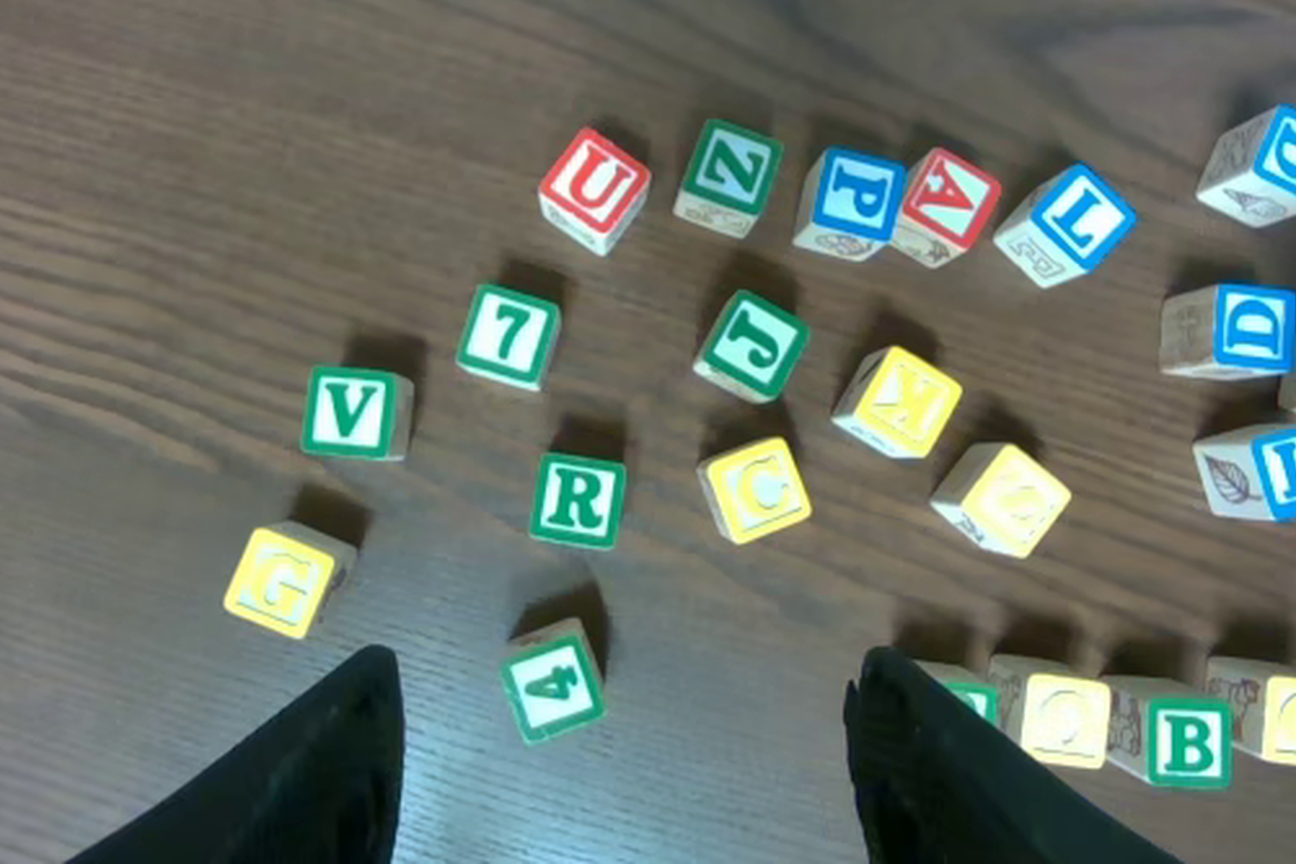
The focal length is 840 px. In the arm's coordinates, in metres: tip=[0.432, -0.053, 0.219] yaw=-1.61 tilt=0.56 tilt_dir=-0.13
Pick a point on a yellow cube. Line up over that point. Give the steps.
Yellow cube: at (748, 477)
Spot straight below the gripper: (583, 554)
Error right in the picture ≈ 0.056 m
Error up in the picture ≈ 0.026 m
Picture right, in the arm's axes = (cos(yaw), sin(yaw)) = (cos(-1.61), sin(-1.61)) = (-0.039, -0.999)
Picture up, in the arm's axes = (-sin(yaw), cos(yaw)) = (0.999, -0.039)
Move = error right × picture right + error up × picture up = 0.056 × (-0.039, -0.999) + 0.026 × (0.999, -0.039) = (0.024, -0.057) m
Target = tip + move = (0.432, -0.053) + (0.024, -0.057) = (0.456, -0.110) m
Length of the move = √(0.024² + (-0.057)²) = 0.062 m
Lined up already (within 0.02 m)? 0.062 ≥ 0.02, so no
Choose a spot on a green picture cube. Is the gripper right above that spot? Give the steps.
Green picture cube: at (575, 500)
Spot straight below the gripper: (583, 554)
Error right in the picture ≈ -0.003 m
Error up in the picture ≈ 0.018 m
Picture right, in the arm's axes = (cos(yaw), sin(yaw)) = (cos(-1.61), sin(-1.61)) = (-0.039, -0.999)
Picture up, in the arm's axes = (-sin(yaw), cos(yaw)) = (0.999, -0.039)
Move = error right × picture right + error up × picture up = -0.003 × (-0.039, -0.999) + 0.018 × (0.999, -0.039) = (0.018, 0.002) m
Target = tip + move = (0.432, -0.053) + (0.018, 0.002) = (0.450, -0.051) m
Length of the move = √(0.018² + 0.002²) = 0.018 m
Lined up (within 0.02 m)? 0.018 < 0.02, so yes
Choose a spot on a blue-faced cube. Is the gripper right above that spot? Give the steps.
Blue-faced cube: at (1276, 156)
Spot straight below the gripper: (583, 554)
Error right in the picture ≈ 0.253 m
Error up in the picture ≈ 0.147 m
Picture right, in the arm's axes = (cos(yaw), sin(yaw)) = (cos(-1.61), sin(-1.61)) = (-0.039, -0.999)
Picture up, in the arm's axes = (-sin(yaw), cos(yaw)) = (0.999, -0.039)
Move = error right × picture right + error up × picture up = 0.253 × (-0.039, -0.999) + 0.147 × (0.999, -0.039) = (0.137, -0.258) m
Target = tip + move = (0.432, -0.053) + (0.137, -0.258) = (0.569, -0.311) m
Length of the move = √(0.137² + (-0.258)²) = 0.292 m
Lined up (within 0.02 m)? 0.292 ≥ 0.02, so no
